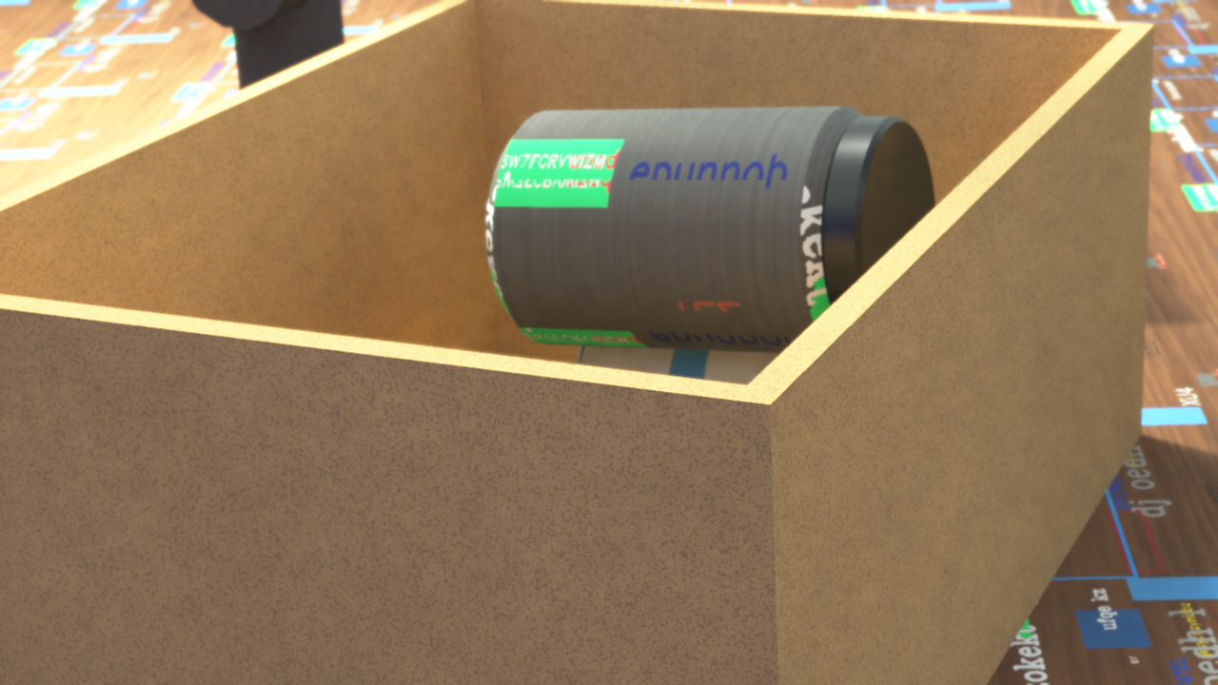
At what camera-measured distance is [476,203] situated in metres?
1.012

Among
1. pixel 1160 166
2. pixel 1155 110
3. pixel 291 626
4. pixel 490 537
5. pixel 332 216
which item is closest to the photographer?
pixel 490 537

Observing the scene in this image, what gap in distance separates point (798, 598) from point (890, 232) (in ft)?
0.823

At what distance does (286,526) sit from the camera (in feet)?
2.033

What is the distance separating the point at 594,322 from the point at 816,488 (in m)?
0.264

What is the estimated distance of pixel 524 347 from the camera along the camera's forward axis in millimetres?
1041

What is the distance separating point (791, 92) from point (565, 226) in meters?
0.165

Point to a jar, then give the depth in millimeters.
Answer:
(697, 222), 795 millimeters

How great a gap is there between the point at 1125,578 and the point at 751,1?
38.66 inches

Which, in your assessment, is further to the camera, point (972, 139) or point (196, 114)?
point (972, 139)

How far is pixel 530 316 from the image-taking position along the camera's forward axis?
2.763 ft

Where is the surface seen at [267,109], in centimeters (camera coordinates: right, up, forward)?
(-12.7, 8.7, 85.6)

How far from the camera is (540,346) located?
3.404ft

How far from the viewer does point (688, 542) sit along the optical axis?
1.855ft

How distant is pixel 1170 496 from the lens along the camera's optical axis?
0.880 metres

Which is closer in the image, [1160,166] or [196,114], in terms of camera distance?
[196,114]

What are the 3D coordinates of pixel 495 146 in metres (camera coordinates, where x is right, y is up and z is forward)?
(-0.050, 0.086, 1.011)

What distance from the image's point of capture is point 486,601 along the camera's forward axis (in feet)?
1.965
